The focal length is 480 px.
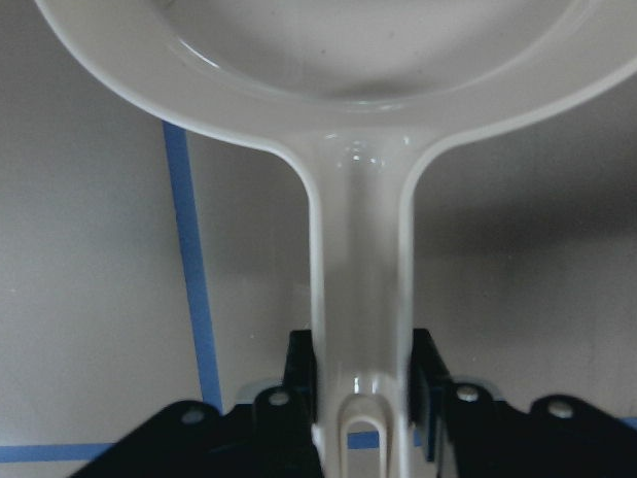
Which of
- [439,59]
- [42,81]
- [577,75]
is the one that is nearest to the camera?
[577,75]

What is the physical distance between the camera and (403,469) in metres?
0.142

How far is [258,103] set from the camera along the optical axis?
17.4cm

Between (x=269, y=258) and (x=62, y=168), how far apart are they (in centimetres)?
10.1

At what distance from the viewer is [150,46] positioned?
0.163m

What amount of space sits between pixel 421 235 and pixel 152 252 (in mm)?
124

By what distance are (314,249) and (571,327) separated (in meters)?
0.151

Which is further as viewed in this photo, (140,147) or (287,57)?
(140,147)

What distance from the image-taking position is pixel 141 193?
219mm

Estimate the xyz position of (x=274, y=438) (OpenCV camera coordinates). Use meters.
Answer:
(-0.009, 0.038, 0.093)

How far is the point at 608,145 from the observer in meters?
0.208

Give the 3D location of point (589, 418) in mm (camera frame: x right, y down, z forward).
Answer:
(56, 37, 99)

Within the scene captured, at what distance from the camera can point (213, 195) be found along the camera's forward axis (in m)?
0.218

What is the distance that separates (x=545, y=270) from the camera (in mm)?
221

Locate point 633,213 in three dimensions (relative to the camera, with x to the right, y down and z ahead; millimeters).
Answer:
(142, -11, 214)

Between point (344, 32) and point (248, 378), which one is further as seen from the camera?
point (248, 378)

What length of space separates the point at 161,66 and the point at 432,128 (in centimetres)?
9.1

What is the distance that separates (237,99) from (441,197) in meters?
0.100

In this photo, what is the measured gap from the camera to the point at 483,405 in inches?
4.15

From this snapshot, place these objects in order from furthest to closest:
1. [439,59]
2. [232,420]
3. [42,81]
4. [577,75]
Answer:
1. [42,81]
2. [439,59]
3. [577,75]
4. [232,420]

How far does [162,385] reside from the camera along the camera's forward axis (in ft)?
0.787

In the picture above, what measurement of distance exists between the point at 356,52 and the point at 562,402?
0.447ft
